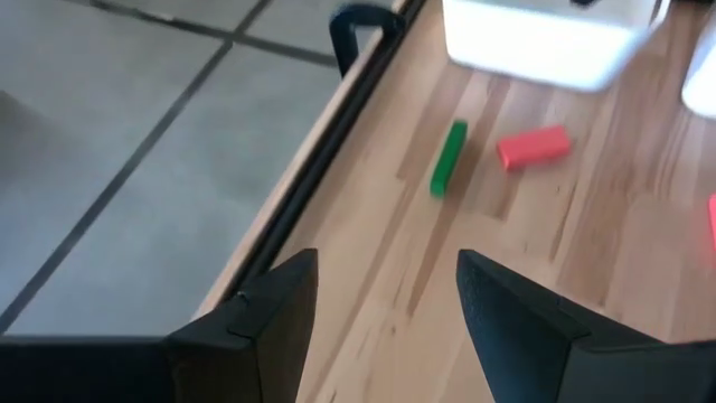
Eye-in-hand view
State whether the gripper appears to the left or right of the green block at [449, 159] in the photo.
left

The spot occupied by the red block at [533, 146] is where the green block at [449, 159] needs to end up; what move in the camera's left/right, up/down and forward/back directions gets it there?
right: 0.081 m, then up: 0.013 m, then forward: 0.001 m

